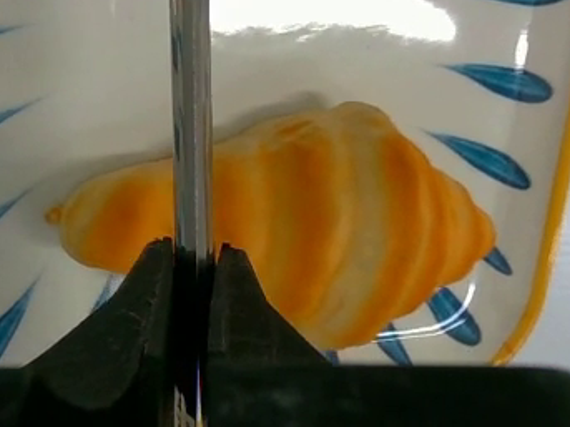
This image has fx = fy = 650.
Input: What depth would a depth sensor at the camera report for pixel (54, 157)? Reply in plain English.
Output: The depth at pixel (54, 157) is 0.196 m.
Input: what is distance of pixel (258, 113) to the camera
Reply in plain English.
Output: The distance between the lens and pixel (258, 113) is 0.217 m.
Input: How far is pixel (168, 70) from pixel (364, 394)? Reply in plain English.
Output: Measured in 3D, the distance from pixel (168, 70) to pixel (364, 394) is 0.179 m.
